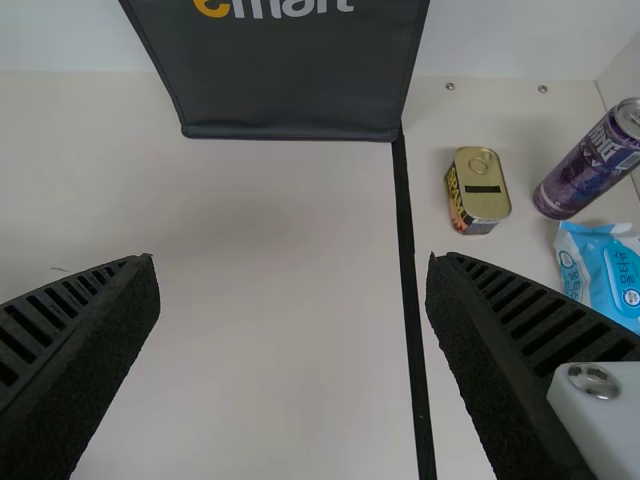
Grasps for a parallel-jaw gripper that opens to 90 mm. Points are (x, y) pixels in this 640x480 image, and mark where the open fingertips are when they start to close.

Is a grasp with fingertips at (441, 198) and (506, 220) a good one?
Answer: Yes

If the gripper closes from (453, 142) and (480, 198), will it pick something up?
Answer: No

